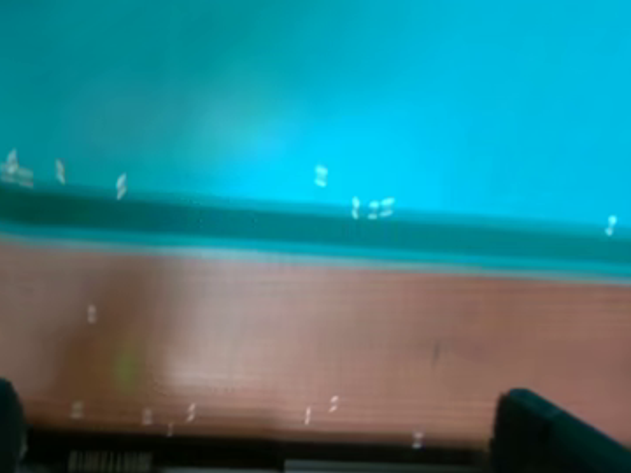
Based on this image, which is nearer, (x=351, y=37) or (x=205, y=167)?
(x=351, y=37)

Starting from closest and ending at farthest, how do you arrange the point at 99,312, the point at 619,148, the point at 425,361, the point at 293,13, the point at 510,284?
1. the point at 293,13
2. the point at 619,148
3. the point at 99,312
4. the point at 510,284
5. the point at 425,361

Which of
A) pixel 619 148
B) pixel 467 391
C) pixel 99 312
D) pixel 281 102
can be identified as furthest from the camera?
pixel 467 391

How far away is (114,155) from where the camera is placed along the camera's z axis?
20.7cm

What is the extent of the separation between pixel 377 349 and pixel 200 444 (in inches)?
5.19

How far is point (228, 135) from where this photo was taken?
209 mm

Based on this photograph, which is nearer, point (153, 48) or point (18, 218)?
point (153, 48)

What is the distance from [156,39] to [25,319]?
0.16 meters

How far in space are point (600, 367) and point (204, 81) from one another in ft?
0.95

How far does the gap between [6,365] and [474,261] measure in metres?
0.24

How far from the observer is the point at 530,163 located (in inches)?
9.45

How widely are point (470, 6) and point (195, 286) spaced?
16.4 centimetres

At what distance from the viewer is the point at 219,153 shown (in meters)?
0.21

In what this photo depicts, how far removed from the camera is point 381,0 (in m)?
0.18

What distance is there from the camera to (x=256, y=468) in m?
0.33

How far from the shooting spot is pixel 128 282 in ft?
0.84

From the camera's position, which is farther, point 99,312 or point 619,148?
point 99,312

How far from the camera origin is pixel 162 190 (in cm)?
22.1

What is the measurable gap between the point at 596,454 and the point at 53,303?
24.3 cm

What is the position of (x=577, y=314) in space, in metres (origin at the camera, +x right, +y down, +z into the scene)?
(0.137, 0.041, 0.317)

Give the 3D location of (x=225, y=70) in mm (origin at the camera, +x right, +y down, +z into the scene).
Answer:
(-31, -57, 192)

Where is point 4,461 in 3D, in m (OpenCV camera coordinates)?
(-0.050, 0.036, 0.088)

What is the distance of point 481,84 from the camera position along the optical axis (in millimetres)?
212
